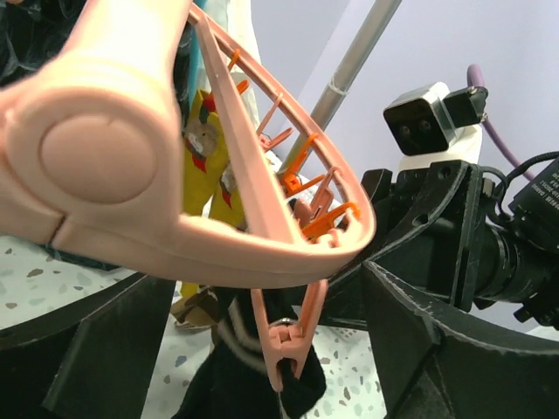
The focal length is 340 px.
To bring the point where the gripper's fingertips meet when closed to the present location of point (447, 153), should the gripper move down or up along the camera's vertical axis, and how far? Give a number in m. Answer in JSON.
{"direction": "up", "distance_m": 0.064}

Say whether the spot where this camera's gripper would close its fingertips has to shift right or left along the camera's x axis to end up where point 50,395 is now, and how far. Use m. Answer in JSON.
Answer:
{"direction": "left", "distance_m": 0.039}

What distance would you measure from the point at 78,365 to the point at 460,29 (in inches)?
33.16

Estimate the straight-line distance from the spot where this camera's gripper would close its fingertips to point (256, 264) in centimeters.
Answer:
4.3

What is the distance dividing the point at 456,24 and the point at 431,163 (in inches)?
25.86

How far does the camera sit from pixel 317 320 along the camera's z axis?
163mm

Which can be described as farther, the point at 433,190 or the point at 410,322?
the point at 433,190

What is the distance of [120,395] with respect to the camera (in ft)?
0.322

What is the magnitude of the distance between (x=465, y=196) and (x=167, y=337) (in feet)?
1.398

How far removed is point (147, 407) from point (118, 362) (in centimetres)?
37.2

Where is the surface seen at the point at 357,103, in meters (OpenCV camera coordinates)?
(0.183, -0.276, 0.858)

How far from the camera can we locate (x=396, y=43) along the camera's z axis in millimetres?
766

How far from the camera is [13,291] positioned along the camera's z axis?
41.7 cm

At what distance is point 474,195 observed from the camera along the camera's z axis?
7.51 inches

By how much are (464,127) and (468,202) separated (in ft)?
0.211

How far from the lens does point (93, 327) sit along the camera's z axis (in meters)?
0.082

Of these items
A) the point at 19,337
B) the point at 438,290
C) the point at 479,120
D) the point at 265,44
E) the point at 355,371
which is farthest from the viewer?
the point at 265,44

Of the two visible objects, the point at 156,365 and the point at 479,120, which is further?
the point at 156,365

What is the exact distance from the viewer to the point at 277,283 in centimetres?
11.6

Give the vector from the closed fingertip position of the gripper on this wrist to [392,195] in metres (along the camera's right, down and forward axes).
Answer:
(0.082, -0.036, 0.086)

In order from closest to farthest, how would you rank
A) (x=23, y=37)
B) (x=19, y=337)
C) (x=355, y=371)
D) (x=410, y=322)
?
(x=19, y=337)
(x=410, y=322)
(x=23, y=37)
(x=355, y=371)

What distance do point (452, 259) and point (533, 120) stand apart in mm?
650

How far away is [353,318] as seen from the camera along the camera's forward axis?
0.175 metres

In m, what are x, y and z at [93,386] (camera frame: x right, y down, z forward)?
(-0.047, 0.043, 0.084)

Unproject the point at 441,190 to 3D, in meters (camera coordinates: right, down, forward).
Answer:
(0.087, -0.012, 0.189)

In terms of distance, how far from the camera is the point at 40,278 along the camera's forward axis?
445mm

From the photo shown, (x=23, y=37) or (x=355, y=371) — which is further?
(x=355, y=371)
